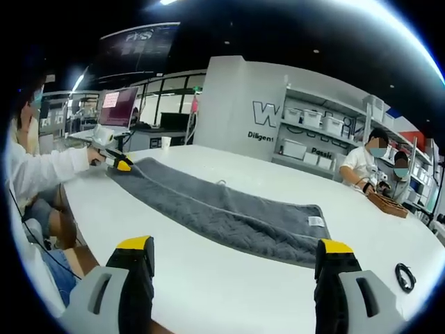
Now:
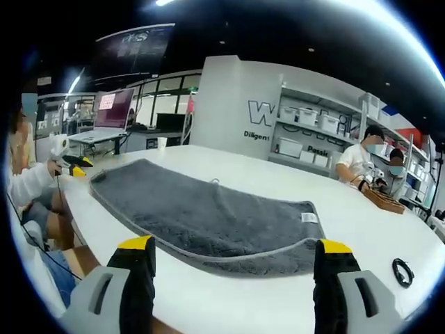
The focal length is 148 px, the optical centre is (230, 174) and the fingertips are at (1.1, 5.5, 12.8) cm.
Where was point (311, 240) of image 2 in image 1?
[316, 243]
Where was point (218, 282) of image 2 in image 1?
[220, 280]
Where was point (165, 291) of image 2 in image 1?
[167, 291]
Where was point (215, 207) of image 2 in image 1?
[222, 208]
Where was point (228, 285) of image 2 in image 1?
[229, 284]
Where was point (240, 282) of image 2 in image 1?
[241, 281]
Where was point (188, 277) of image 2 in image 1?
[192, 277]
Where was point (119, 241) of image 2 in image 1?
[118, 241]
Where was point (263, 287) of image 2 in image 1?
[267, 288]
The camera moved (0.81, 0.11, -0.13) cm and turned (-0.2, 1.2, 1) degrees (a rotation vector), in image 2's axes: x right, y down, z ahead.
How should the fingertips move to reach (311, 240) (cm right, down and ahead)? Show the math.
Match in image 1: (316, 243)
Lens distortion: too large to triangulate
Depth by eye: about 26.8 cm
Right of the camera: about 17.9 cm
Down from the camera: about 14.8 cm
Offset = (right, down, depth) - fingertips = (17.9, 14.8, 26.8) - (1.1, 5.5, 12.8) = (16.8, 9.3, 14.0) cm
Is that point where the fingertips would close? no
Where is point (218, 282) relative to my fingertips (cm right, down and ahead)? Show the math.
Match in image 1: (220, 280)
Lens distortion: too large to triangulate
Depth by eye: about 17.1 cm
Right of the camera: about -1.7 cm
Down from the camera: about 15.6 cm
Offset = (right, down, depth) - fingertips = (-1.7, 15.6, 17.1) - (1.1, 5.5, 12.8) = (-2.8, 10.1, 4.3) cm
Is that point where the fingertips would close? no
